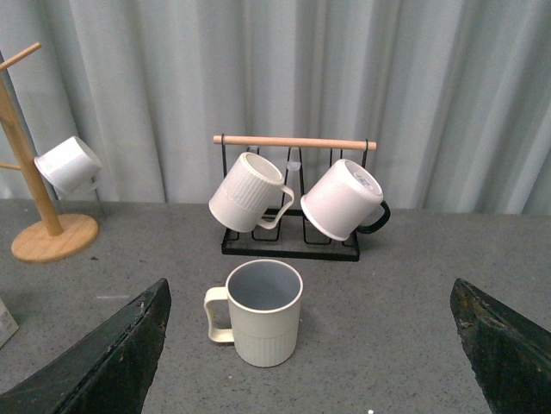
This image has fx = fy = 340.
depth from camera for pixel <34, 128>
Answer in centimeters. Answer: Somewhere near 60.8 centimeters.
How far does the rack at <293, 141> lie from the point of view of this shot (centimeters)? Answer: The rack at <293, 141> sits about 53.2 centimeters away.
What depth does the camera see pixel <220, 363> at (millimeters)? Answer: The depth is 394 millimeters.
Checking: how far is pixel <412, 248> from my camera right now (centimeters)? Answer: That's 59.0 centimeters.
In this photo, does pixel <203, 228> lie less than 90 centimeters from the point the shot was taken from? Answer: yes
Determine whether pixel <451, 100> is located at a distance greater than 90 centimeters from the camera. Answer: no
